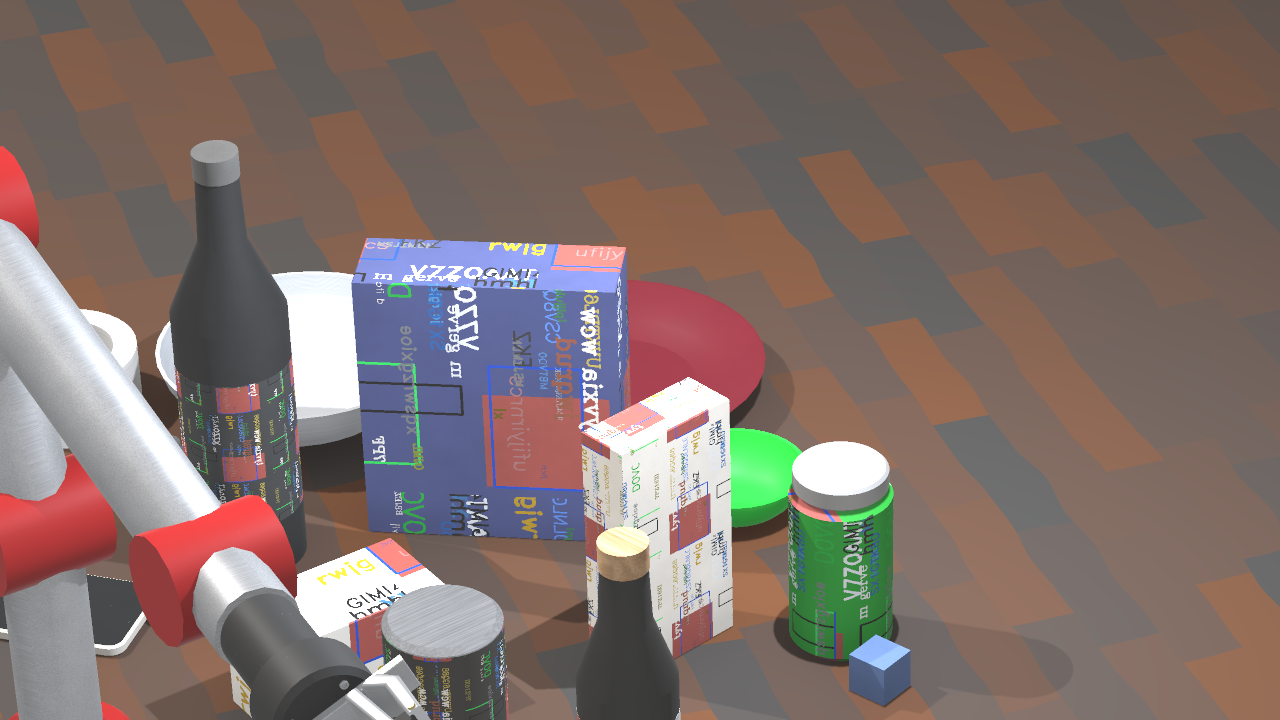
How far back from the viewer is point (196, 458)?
8.844ft

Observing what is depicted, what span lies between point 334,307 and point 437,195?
0.228m

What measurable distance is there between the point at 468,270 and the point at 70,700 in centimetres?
39.8

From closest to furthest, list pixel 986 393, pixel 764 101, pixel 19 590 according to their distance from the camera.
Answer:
pixel 19 590 < pixel 986 393 < pixel 764 101

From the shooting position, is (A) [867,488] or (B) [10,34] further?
(B) [10,34]

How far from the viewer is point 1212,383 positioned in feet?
9.549

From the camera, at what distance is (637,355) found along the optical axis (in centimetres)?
295.4

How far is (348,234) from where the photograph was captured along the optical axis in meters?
3.119

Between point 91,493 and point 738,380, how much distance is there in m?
0.606

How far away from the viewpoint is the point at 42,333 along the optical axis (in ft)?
7.705

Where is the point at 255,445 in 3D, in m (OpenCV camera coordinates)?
(-0.248, 0.055, 2.681)

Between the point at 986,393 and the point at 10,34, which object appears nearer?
the point at 986,393

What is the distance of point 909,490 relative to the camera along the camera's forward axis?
2.805m

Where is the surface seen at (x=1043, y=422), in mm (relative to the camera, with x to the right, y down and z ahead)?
(279, 43, 2873)

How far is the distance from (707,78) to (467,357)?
0.681 metres

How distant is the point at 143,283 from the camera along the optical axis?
10.056ft

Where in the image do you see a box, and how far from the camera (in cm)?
(671, 500), 258.3 cm

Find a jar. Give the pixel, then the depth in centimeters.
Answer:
(840, 549), 258.8 centimeters

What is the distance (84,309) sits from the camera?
294.2 cm
